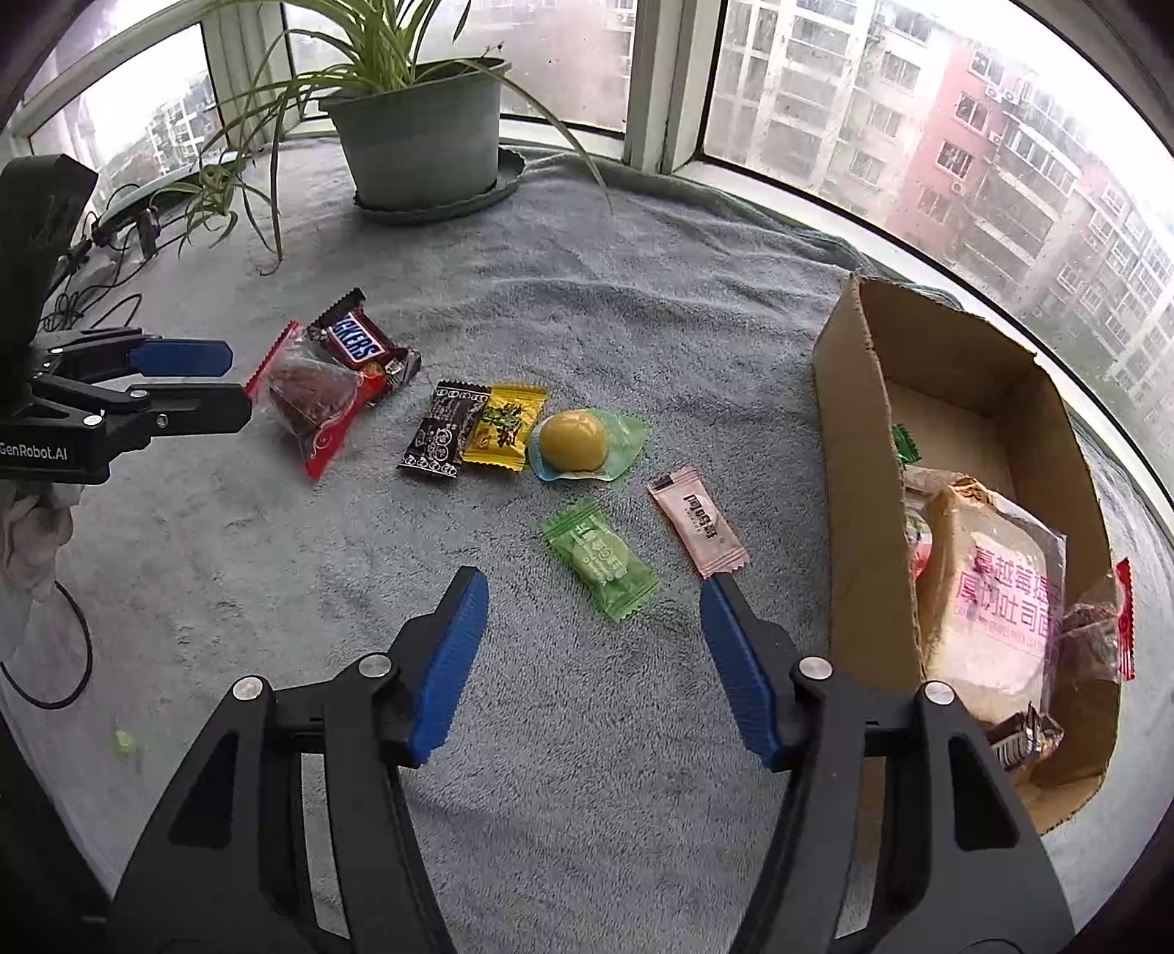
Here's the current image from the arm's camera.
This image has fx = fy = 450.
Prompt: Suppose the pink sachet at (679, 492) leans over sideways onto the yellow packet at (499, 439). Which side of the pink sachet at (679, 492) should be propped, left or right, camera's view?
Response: Left

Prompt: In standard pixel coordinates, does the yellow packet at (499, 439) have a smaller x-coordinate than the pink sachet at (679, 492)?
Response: Yes

